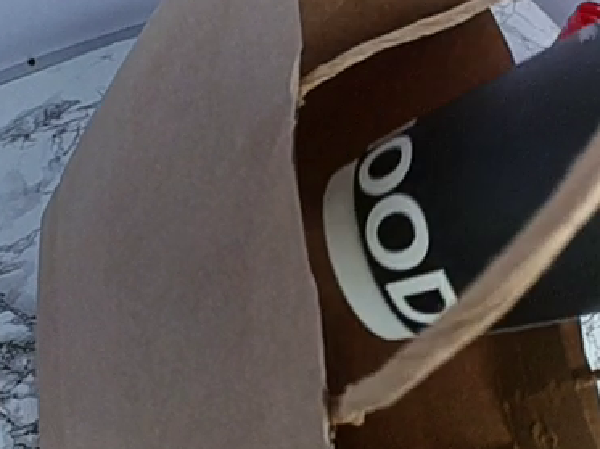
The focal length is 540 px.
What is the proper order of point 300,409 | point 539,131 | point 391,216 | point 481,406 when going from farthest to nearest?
point 481,406, point 391,216, point 539,131, point 300,409

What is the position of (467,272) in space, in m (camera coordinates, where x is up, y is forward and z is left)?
(-0.012, 0.134, -0.043)

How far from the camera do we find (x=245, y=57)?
131 mm

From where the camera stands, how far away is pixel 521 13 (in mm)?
722

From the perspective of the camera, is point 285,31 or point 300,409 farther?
point 285,31

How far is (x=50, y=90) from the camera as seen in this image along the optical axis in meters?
0.523

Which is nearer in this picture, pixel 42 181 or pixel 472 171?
pixel 472 171

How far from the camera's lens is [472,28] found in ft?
0.676

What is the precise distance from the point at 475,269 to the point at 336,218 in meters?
0.047

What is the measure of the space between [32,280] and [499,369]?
0.383m

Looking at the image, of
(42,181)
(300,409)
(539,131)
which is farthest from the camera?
(42,181)

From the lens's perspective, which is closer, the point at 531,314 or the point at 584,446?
the point at 531,314

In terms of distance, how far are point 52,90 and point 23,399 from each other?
1.035 feet

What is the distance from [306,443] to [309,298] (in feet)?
0.088

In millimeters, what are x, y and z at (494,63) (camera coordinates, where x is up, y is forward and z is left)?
(66, 207, -80)

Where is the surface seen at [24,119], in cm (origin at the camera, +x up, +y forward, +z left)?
(10.5, 50.1, 28.2)

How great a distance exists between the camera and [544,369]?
0.593 feet

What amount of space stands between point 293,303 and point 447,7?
15.7 centimetres

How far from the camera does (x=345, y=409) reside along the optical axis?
0.092 metres

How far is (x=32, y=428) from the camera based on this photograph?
36.9cm

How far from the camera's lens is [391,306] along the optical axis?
0.504 ft

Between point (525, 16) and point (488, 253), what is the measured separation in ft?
2.381

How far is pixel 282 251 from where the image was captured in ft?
0.347
